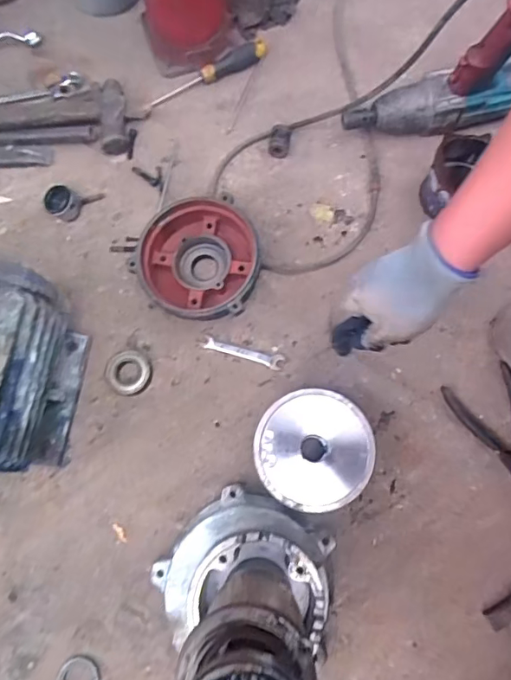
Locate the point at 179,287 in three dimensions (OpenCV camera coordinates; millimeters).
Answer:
(-106, -73, 690)

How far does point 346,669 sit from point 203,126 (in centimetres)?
78.8

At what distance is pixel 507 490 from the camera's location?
0.611 m

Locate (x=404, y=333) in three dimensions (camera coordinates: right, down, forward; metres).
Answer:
(0.143, -0.006, 0.472)

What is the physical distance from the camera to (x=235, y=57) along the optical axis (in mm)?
812

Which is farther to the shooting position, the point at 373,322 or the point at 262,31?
the point at 262,31

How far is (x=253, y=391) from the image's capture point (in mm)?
655

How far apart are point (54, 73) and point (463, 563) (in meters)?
0.960

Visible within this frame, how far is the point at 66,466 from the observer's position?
64.4 centimetres

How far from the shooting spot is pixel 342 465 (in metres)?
0.582

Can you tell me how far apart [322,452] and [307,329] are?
0.176m

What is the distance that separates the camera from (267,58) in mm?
826

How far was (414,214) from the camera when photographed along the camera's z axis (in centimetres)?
74.4

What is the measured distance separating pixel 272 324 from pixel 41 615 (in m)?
0.461

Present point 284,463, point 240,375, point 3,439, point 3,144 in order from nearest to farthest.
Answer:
point 3,439 → point 284,463 → point 240,375 → point 3,144

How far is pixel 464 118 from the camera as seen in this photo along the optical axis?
0.736m

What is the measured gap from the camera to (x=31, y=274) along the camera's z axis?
56.8 centimetres

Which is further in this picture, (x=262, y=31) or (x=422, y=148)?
(x=262, y=31)

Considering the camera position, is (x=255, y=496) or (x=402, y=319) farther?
(x=255, y=496)

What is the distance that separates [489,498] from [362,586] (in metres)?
0.191

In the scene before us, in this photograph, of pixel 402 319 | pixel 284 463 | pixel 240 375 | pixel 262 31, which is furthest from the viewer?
pixel 262 31

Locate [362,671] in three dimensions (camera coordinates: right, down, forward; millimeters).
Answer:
(123, 383, 569)

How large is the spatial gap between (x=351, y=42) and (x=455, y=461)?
27.83 inches
